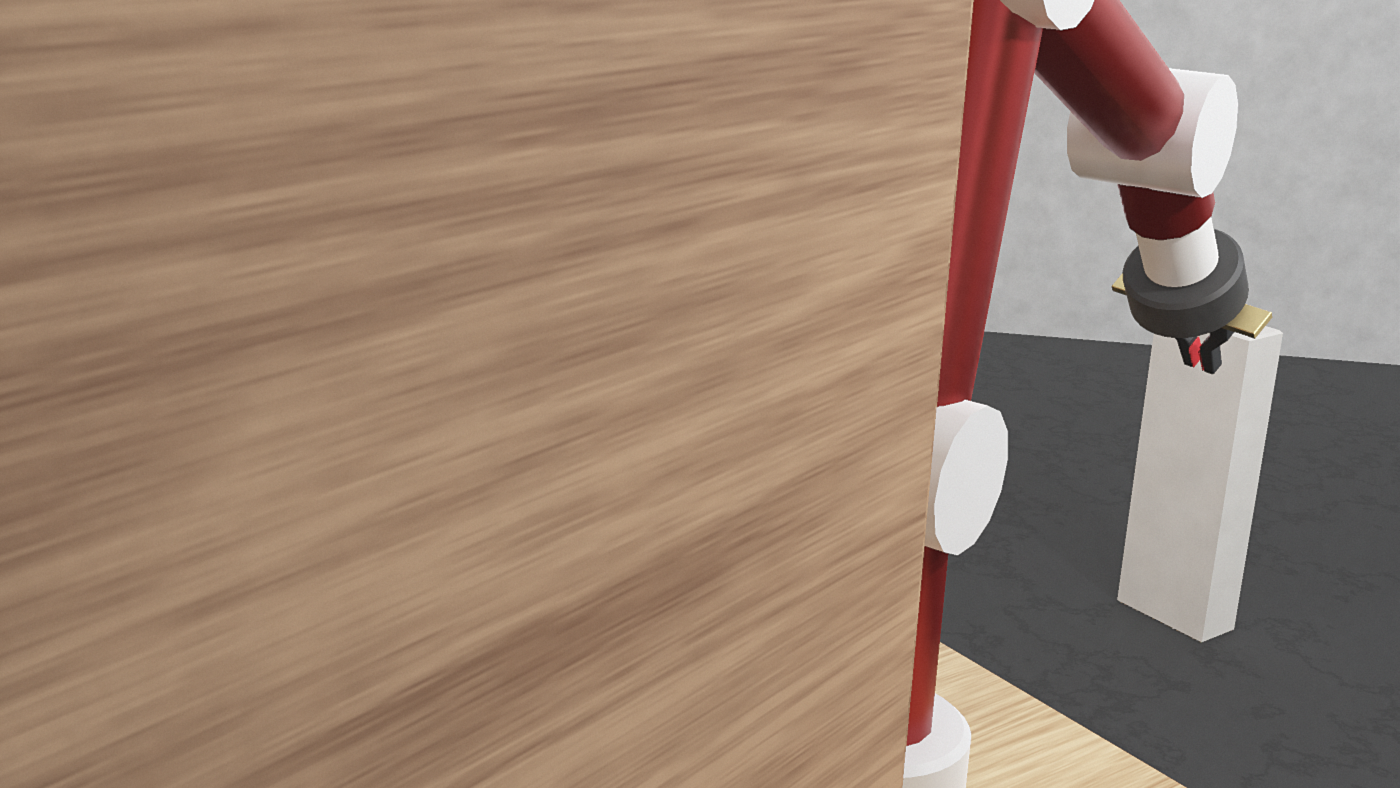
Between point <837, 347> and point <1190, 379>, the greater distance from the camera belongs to point <1190, 379>.
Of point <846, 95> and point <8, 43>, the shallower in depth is point <8, 43>.
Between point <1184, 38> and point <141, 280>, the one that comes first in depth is point <141, 280>.
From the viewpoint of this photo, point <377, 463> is 38.2 centimetres away.
